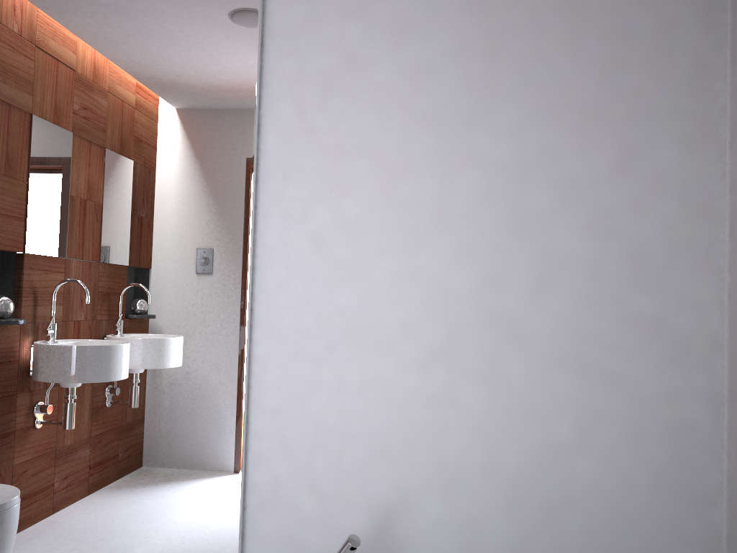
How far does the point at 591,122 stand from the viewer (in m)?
1.42

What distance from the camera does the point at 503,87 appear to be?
1.45 meters

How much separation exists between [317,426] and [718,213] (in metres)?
1.00

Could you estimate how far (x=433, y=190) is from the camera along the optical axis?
1457 mm

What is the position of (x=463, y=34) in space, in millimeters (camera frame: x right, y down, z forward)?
(217, -554, 1465)

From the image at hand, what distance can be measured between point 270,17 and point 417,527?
123 cm

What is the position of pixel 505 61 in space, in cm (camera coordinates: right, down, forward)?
(31, -49, 145)

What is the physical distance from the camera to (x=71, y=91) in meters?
1.55

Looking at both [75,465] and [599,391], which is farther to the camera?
[75,465]

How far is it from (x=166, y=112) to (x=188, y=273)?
39 centimetres

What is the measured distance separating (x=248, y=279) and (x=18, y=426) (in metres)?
0.66

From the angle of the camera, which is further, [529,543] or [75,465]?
[75,465]

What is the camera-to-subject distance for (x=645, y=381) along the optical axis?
1.38m

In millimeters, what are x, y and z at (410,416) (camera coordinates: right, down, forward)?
(95, 316, 1441)

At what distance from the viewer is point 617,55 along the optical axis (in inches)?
56.0

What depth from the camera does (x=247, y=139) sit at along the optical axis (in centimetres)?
149

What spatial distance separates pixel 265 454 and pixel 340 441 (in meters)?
0.18

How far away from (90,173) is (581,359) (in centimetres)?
122

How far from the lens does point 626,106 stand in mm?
1414

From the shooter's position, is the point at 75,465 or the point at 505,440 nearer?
the point at 505,440

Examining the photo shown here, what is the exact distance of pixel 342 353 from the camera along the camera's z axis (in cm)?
147
